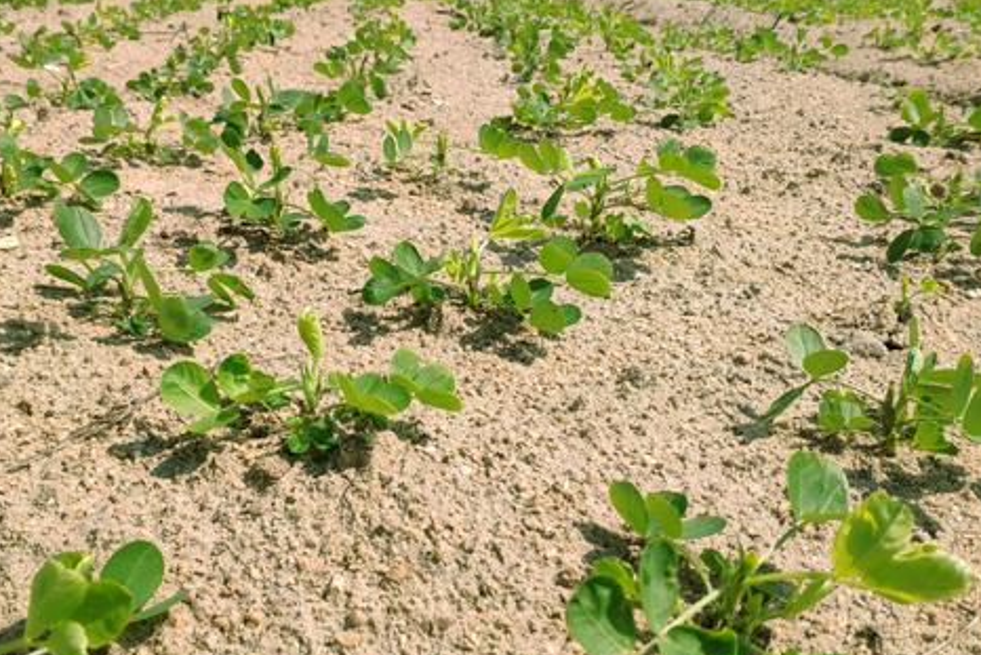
far object point column 481, row 538 vs the green leaf seen at column 893, row 554	point column 481, row 538
the green peanut plant seen at column 756, row 597 distance from viewpoint	427 millimetres
Distance (the green peanut plant seen at column 756, row 597, the green leaf seen at column 893, row 554)	54 millimetres
